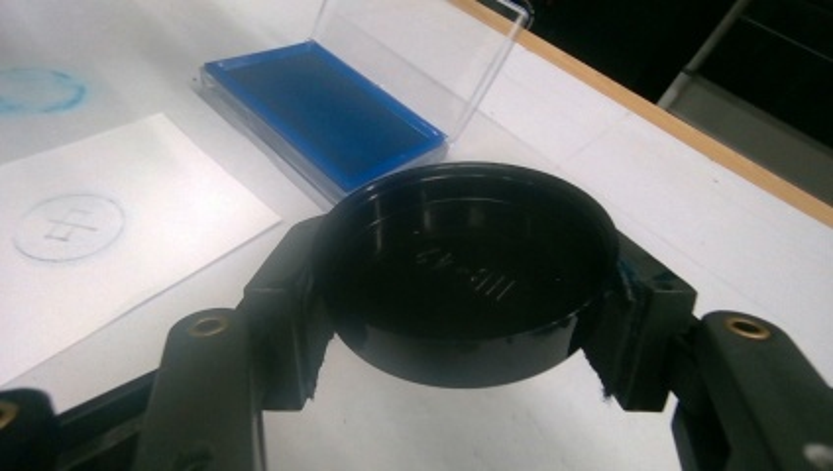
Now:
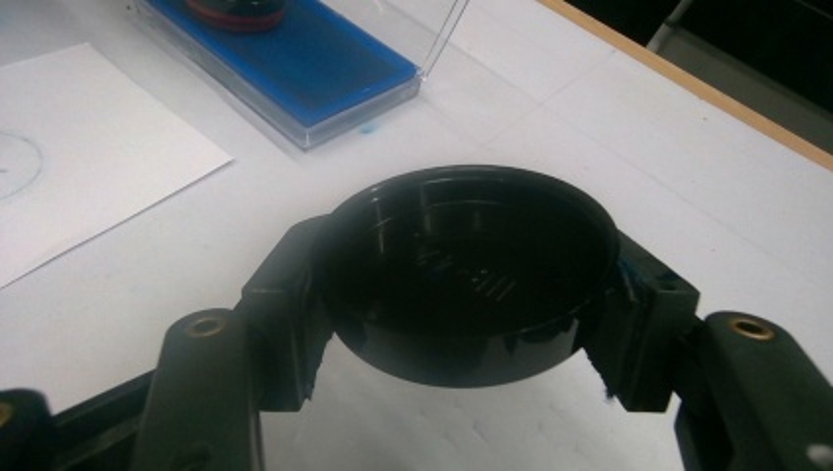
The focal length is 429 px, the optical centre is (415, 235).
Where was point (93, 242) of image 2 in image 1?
[165, 293]
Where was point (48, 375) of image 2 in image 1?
hidden
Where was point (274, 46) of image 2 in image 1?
[319, 116]
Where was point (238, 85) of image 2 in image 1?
[288, 152]
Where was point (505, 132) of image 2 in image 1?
hidden
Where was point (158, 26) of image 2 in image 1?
[219, 97]
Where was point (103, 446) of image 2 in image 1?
on the gripper
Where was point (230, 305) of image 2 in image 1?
hidden
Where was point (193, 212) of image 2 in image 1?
[248, 268]
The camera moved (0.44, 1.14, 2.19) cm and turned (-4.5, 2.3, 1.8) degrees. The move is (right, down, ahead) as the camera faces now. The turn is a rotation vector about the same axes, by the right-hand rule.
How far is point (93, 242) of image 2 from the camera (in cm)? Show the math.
Match in image 1: (165, 293)
Lens distortion: small
Corrected for the turn = (165, 293) rotated by (4.5, -2.3, -1.8) degrees = (145, 268)
Parallax in x = 145 − 93 = 52 px
Pixels from centre = 145 − 415 = -270 px
Depth = (focal length × move right − pixels from centre × move ahead) / parallax = (429 × 0.44 − (-270) × 2.19) / 52 = (188.76 − (-591.3)) / 52 = 780.06 / 52 = 15.0 cm
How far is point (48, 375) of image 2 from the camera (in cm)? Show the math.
Match in image 1: hidden, so can't triangulate
Depth ≈ 12.2 cm
